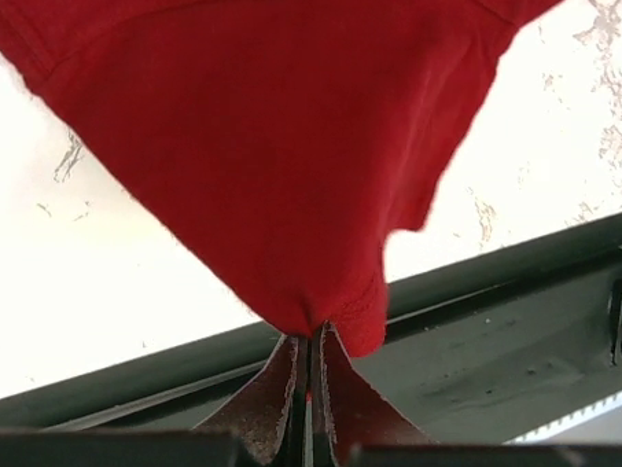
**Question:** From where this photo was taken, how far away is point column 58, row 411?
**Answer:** Somewhere near 249mm.

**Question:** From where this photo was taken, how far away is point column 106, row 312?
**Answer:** Somewhere near 243mm.

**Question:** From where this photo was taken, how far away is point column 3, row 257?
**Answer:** Somewhere near 220mm.

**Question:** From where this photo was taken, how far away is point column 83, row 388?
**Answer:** Somewhere near 250mm.

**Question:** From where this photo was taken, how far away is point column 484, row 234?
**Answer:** Somewhere near 312mm.

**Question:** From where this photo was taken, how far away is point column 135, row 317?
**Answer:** Somewhere near 249mm.

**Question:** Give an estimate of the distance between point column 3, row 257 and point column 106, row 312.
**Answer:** About 48mm, straight-line.

